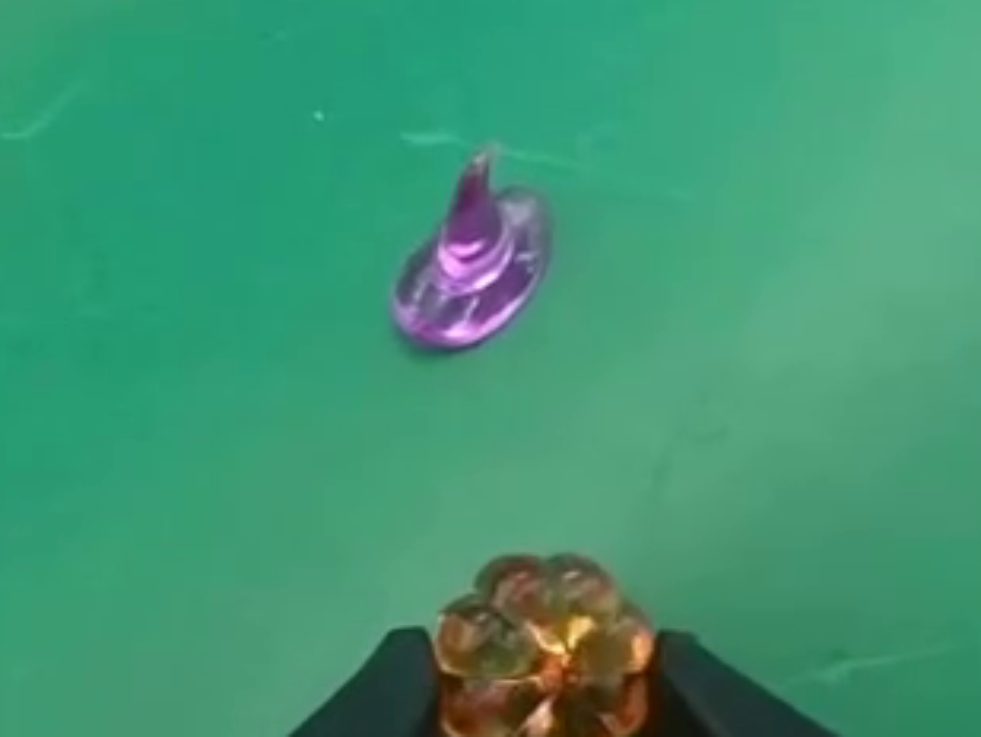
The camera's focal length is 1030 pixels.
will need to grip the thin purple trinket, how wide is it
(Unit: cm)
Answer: 1.3
